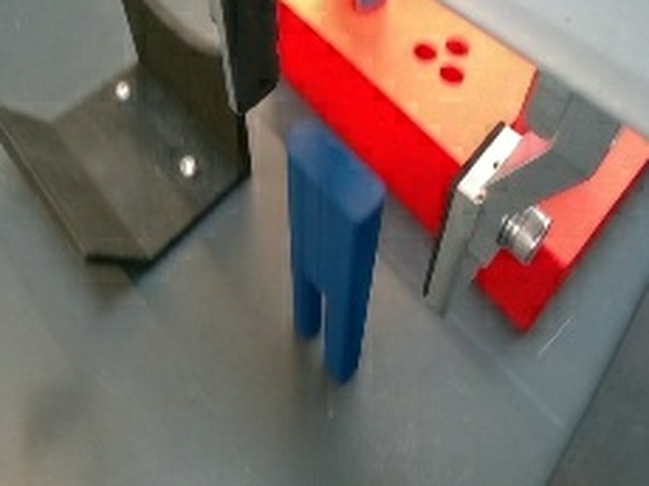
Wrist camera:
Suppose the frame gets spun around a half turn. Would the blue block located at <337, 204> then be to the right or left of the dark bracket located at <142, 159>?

left

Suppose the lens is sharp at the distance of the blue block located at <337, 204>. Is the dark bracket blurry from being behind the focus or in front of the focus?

behind the focus

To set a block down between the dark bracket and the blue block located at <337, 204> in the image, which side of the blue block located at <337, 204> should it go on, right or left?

left

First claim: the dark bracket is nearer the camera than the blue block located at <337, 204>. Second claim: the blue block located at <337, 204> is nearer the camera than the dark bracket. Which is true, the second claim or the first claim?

the second claim

